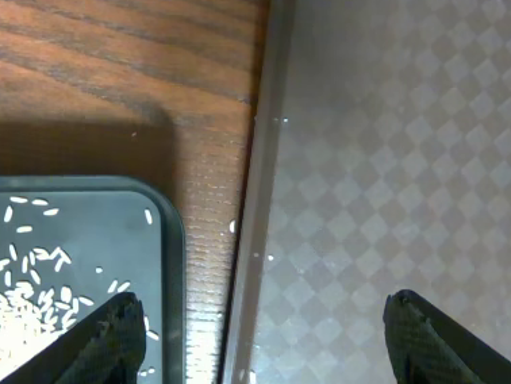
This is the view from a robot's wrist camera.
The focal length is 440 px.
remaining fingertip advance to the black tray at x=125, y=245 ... 92 mm
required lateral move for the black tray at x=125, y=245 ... left
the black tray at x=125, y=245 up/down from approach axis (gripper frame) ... down by 52 mm
